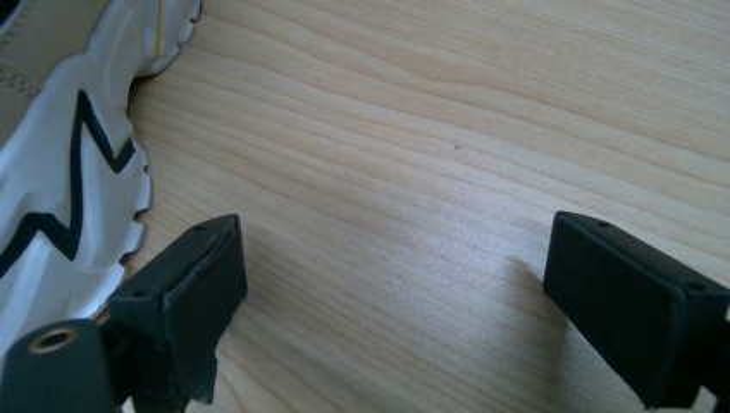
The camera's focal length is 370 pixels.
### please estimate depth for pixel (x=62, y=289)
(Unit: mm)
About 86 mm.

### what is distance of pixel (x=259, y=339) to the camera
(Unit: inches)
Close to 3.8 in.

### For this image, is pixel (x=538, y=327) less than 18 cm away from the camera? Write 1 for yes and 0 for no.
1

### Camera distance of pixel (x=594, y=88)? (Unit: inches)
5.3 in or so.

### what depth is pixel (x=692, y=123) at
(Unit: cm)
12.8 cm or so.

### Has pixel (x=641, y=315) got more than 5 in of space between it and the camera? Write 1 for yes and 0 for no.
0

